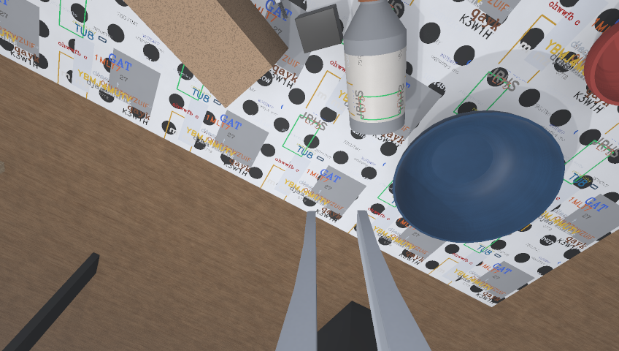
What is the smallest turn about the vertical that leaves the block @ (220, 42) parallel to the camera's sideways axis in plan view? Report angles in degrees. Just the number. 50
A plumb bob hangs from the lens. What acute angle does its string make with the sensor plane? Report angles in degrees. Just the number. 55
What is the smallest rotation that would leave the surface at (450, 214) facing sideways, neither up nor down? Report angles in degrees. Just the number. 36
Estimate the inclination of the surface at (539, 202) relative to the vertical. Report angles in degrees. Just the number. 16
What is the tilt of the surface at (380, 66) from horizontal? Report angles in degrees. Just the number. 9
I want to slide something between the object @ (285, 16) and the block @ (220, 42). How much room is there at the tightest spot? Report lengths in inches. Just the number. 0.7
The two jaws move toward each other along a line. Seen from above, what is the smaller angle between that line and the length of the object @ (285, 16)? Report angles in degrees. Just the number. 69
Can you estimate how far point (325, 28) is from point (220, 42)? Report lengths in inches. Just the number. 4.4
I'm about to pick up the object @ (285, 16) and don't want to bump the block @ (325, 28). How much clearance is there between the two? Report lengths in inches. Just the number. 0.5
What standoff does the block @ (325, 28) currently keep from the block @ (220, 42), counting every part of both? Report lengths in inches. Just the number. 0.9
